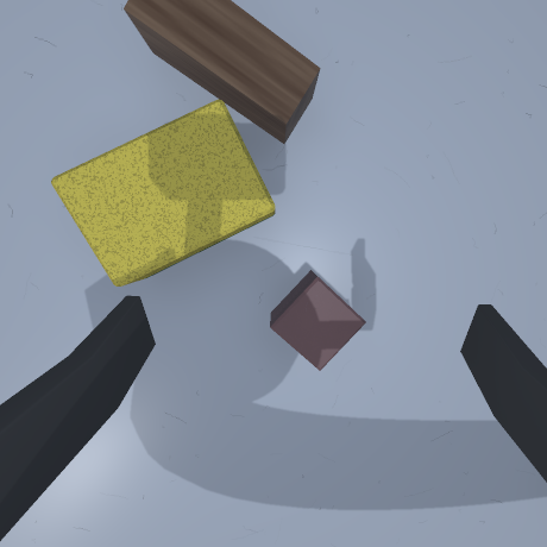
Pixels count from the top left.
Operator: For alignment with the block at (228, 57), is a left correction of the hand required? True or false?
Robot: True.
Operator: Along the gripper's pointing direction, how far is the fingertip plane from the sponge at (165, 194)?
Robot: Looks like 83 mm.
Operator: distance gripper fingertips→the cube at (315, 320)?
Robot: That's about 79 mm.
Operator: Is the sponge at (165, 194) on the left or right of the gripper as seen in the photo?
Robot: Left, I think.
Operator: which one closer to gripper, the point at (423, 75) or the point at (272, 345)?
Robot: The closer one is the point at (272, 345).
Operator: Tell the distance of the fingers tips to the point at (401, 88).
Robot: Approximately 184 mm.
